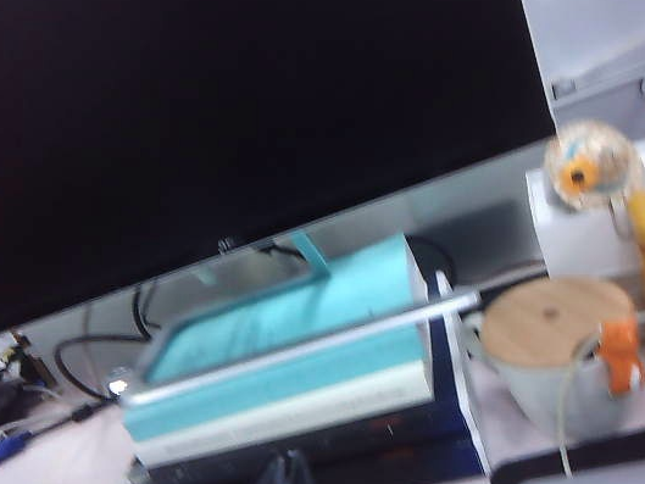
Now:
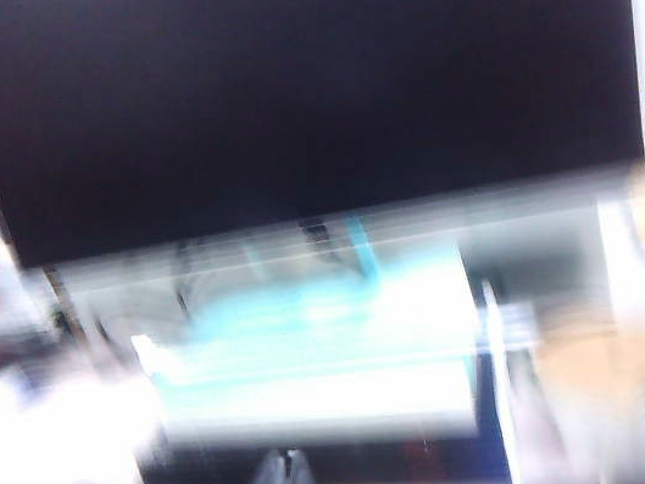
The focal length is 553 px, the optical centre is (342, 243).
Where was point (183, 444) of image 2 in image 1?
[157, 464]
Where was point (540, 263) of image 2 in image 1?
[481, 229]
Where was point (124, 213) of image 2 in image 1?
[60, 249]
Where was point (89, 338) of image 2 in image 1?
[54, 374]
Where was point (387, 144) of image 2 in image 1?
[308, 142]
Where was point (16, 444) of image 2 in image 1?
out of view
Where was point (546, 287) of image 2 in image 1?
[490, 250]
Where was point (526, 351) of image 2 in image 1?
[470, 319]
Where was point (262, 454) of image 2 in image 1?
[236, 461]
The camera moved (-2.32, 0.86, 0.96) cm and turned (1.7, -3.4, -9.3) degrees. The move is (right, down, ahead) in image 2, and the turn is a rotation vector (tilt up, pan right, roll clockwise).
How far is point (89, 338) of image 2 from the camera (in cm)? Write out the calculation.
Same point in image 1: (54, 374)
Lens distortion: small
Without the rotation = (54, 374) rotated by (-1.7, 3.4, 9.3) degrees = (75, 343)
Shift in x = 75 - 89 = -14 px
Pixels from centre = 75 - 342 = -267 px
Depth = (focal length · move right - pixels from centre · move ahead) / shift = (553 · (-2.32) - (-267) · 0.96) / (-14) = (-1282.96 - (-256.32)) / (-14) = -1026.64 / (-14) = 73.3 cm
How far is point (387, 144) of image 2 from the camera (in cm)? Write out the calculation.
Same point in image 1: (308, 142)
Lens distortion: small
Without the rotation = (308, 142) rotated by (-1.7, 3.4, 9.3) degrees = (356, 157)
Shift in x = 356 - 387 = -31 px
Pixels from centre = 356 - 342 = 14 px
Depth = (focal length · move right - pixels from centre · move ahead) / shift = (553 · (-2.32) - 14 · 0.96) / (-31) = (-1282.96 - 13.44) / (-31) = -1296.4 / (-31) = 41.8 cm
